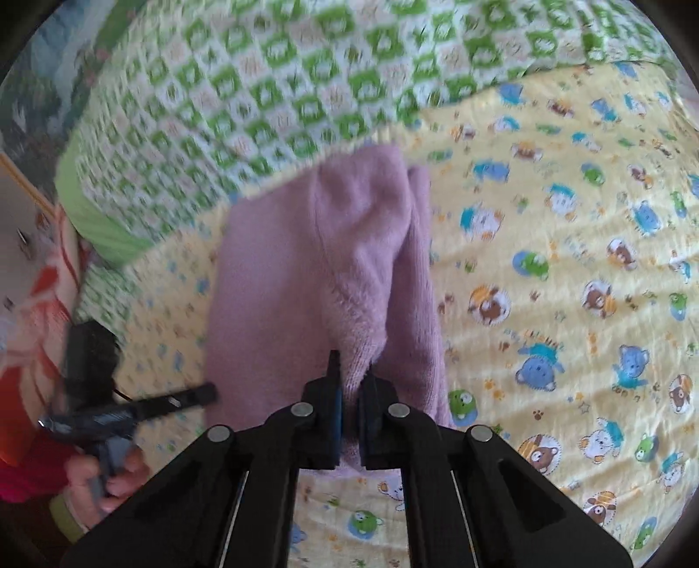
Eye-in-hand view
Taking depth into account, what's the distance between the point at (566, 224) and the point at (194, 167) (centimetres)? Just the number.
51.8
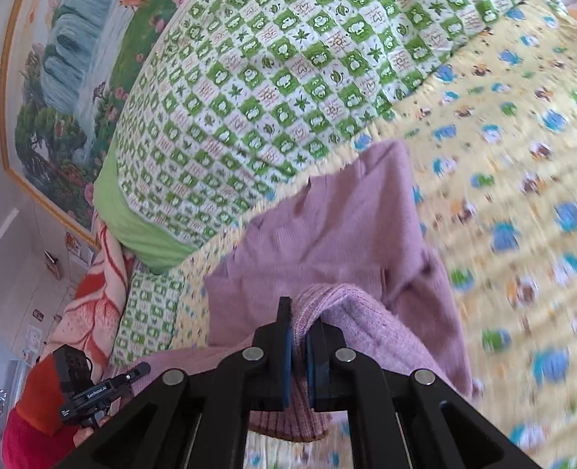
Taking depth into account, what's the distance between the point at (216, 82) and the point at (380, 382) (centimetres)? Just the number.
49.2
